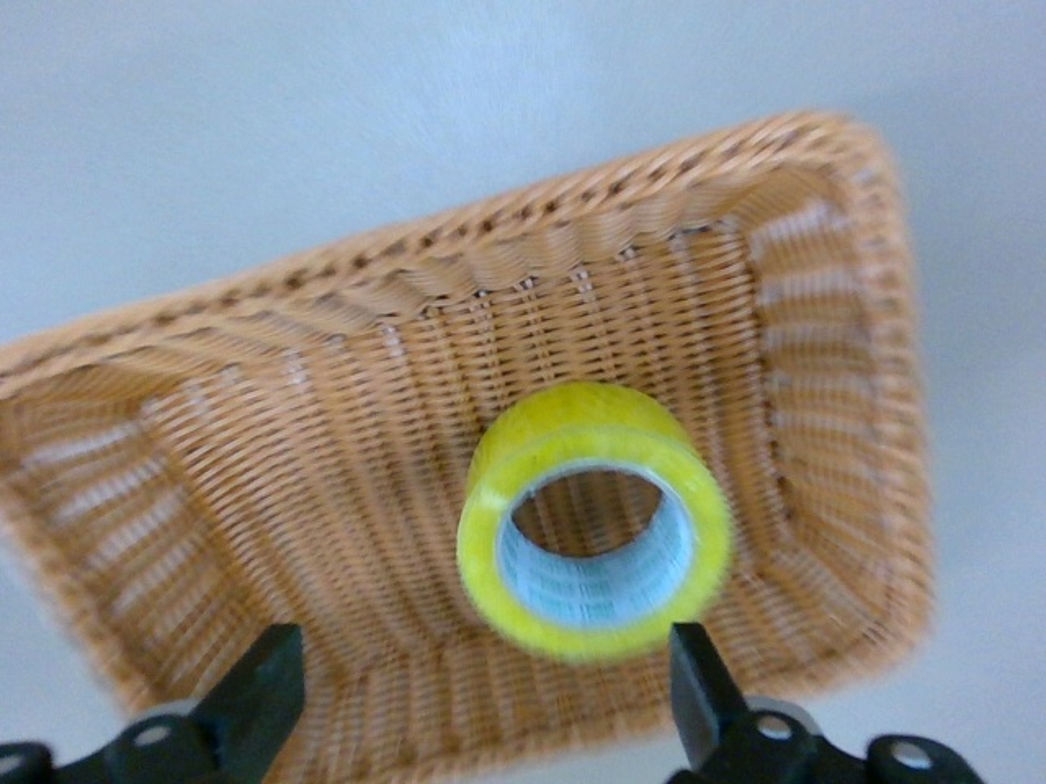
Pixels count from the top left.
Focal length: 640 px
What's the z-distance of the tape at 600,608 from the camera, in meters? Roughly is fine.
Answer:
0.28 meters.
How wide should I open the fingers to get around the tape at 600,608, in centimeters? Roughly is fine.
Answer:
Maybe 11 centimeters.
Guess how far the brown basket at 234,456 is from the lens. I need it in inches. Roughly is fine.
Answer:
I'd say 11 inches.
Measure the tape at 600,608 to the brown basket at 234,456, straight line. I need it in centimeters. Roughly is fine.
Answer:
18 centimeters or so.
